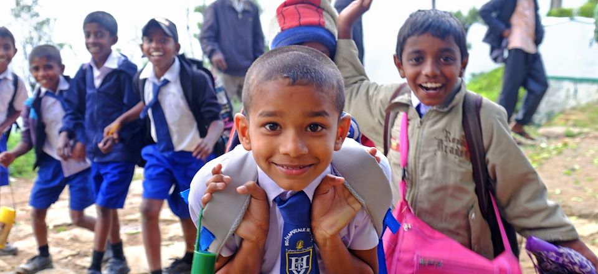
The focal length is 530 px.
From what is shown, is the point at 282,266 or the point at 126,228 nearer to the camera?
the point at 282,266

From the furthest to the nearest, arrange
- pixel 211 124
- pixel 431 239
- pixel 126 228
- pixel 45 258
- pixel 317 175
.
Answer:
pixel 126 228, pixel 45 258, pixel 211 124, pixel 431 239, pixel 317 175

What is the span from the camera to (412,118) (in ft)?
7.08

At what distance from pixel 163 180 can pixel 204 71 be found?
71 centimetres

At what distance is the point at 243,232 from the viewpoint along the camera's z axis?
4.74 ft

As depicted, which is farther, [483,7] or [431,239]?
[483,7]

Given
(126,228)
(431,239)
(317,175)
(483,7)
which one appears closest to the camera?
(317,175)

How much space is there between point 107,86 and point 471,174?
7.99ft

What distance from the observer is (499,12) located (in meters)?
5.95

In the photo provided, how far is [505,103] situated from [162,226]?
13.0 feet

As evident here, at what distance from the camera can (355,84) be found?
2484 mm

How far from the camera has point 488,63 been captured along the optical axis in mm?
12375

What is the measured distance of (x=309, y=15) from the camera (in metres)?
2.27

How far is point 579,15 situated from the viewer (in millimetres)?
11086

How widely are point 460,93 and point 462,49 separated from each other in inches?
8.4

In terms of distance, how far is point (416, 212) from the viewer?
2.09m

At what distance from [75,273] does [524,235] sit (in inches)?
116

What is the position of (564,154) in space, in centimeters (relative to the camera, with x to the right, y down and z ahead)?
(295, 19, 588)

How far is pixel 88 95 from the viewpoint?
3.50 metres

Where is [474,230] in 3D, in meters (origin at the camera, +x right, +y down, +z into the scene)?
(0.66, 0.35, 1.97)

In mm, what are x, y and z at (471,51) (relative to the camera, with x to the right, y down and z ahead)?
(4026, -2002, 12352)

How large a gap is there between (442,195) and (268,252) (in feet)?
2.62

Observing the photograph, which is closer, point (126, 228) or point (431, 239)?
point (431, 239)
